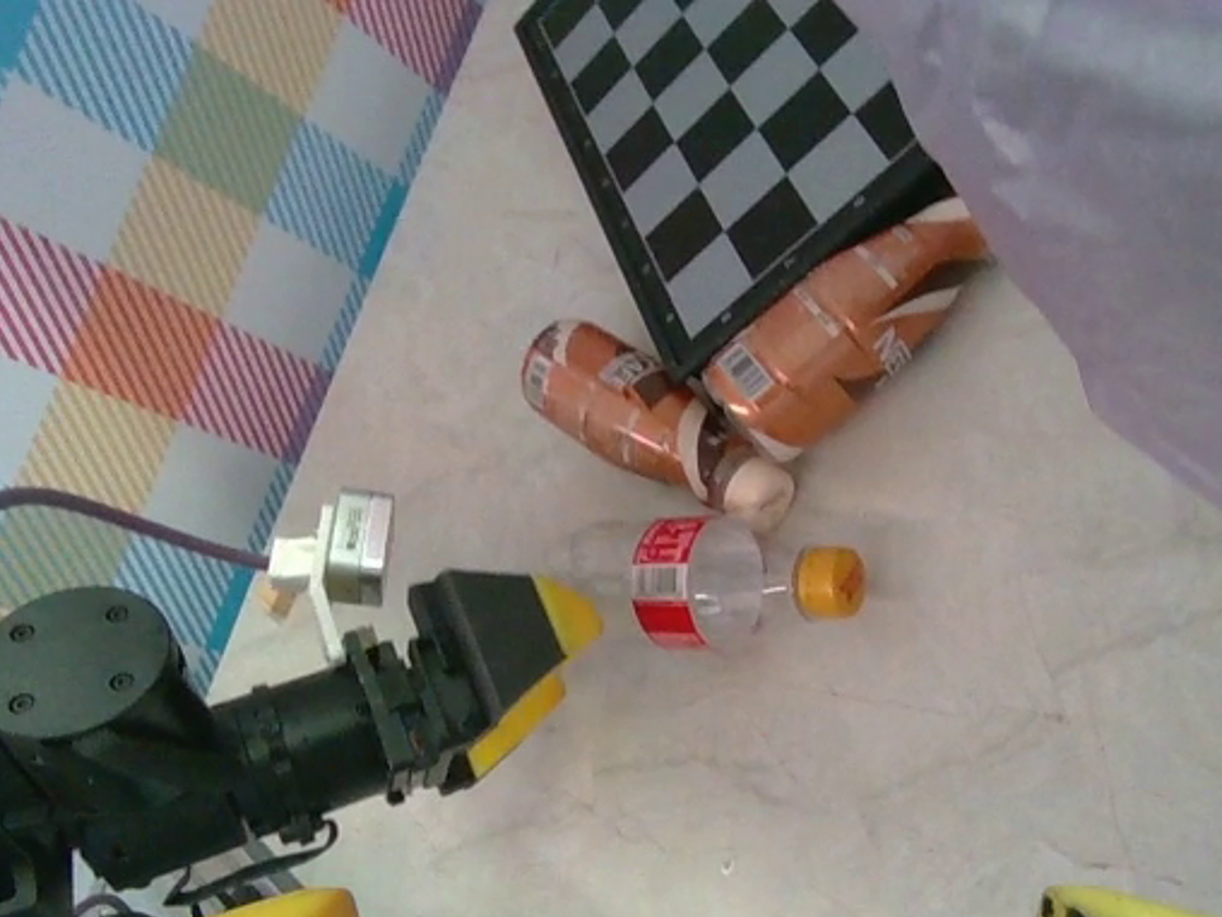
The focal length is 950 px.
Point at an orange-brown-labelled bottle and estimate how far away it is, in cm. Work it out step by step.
Location: (845, 330)
Opposite edges: (812, 273), (899, 370)
Size in the image = √((899 - 812)² + (370 - 273)²) = 130 px
True size ≈ 5.6 cm
Distance = focal length · true size / size in the image = 950 · 5.6 / 130 = 40.9 cm
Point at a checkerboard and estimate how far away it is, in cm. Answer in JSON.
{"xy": [737, 133], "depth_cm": 48.1}
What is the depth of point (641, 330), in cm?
54.7
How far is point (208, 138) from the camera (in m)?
0.702
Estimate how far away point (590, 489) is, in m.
0.541
